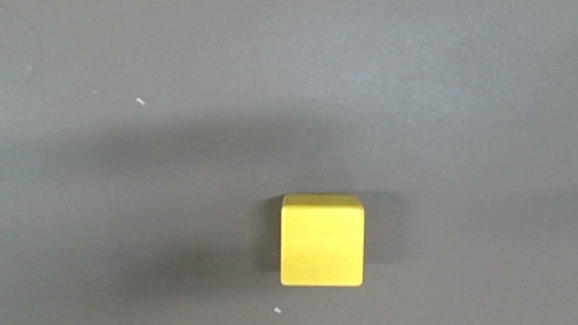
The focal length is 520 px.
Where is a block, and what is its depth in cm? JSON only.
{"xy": [320, 240], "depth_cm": 31.1}
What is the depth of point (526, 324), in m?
0.366
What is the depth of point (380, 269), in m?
0.363
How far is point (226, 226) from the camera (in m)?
0.360
